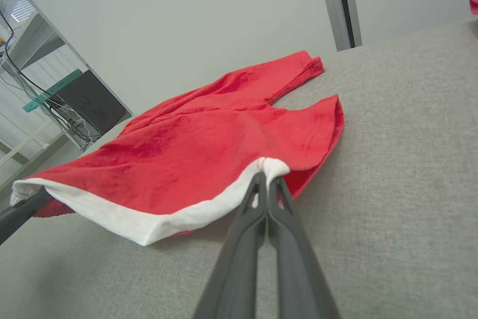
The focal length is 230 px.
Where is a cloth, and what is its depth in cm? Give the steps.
Pixel: (163, 180)
Edge pixels: (49, 203), (341, 109)
Apparent span = √((341 - 49)² + (203 - 109)²) = 307 px
True span ≈ 27.3 cm
Depth = focal length × true span / apparent span = 230 × 27.3 / 307 = 20.5 cm
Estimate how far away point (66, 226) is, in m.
0.296
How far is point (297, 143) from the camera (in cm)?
18.9
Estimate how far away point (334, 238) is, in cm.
13.8
